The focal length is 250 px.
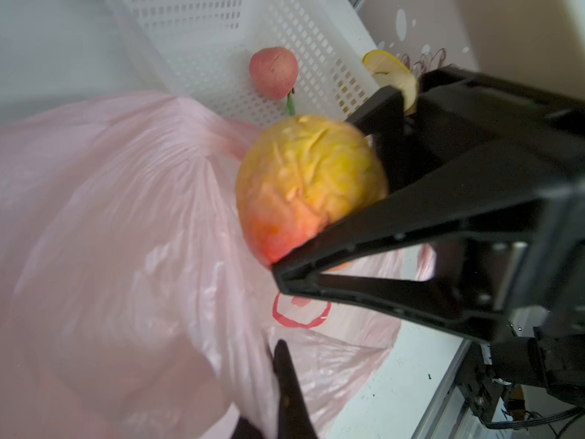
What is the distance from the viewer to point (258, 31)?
393 millimetres

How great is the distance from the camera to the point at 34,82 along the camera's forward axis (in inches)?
8.74

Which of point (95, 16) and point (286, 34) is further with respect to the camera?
point (286, 34)

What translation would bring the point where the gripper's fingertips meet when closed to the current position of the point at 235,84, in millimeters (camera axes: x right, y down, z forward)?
(-75, -233, 253)

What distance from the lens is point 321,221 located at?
3.50 inches

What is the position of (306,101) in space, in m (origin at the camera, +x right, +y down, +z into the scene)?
(0.020, -0.182, 0.406)

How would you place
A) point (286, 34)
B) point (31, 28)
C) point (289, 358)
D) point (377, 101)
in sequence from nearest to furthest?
point (289, 358)
point (377, 101)
point (31, 28)
point (286, 34)

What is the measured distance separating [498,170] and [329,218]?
1.83 inches

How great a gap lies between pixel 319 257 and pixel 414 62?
758mm

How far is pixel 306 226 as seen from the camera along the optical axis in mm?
89

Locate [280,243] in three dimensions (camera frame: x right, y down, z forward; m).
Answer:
(-0.005, 0.008, 0.092)

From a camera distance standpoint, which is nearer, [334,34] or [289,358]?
[289,358]

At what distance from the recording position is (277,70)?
1.103 feet

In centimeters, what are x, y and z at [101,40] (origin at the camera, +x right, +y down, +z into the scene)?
(-23.1, -20.3, 27.1)

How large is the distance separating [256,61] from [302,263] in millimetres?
331

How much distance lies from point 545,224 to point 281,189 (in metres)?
0.069

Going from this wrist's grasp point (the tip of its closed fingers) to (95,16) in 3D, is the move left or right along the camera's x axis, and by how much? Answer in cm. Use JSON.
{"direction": "left", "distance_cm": 23.5}

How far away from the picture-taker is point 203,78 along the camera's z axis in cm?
32.3

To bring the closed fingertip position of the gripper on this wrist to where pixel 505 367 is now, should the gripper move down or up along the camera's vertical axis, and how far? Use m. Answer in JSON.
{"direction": "down", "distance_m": 0.159}

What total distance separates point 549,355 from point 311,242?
1.554 feet

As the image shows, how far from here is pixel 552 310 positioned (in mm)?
72

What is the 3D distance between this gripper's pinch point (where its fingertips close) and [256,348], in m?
0.011

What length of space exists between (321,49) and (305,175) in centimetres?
35.2

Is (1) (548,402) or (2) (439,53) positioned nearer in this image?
(1) (548,402)

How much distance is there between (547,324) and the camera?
0.086m

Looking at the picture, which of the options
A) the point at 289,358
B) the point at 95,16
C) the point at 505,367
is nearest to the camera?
the point at 289,358

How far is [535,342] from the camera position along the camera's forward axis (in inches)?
15.63
